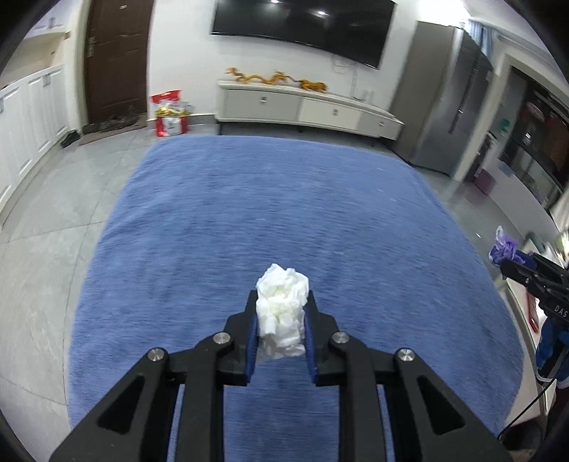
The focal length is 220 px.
- farther target (the blue rug at (270, 213), the point at (331, 118)): The point at (331, 118).
- farther target (the crumpled white tissue at (282, 313), the point at (166, 226)): The point at (166, 226).
- farther target (the point at (240, 160), the point at (259, 340)): The point at (240, 160).
- farther target (the point at (229, 111), the point at (445, 132)): The point at (445, 132).
- estimated depth of the point at (225, 247): 0.22m.
- Distance (the blue rug at (270, 213), the point at (331, 118)): 1.75m.
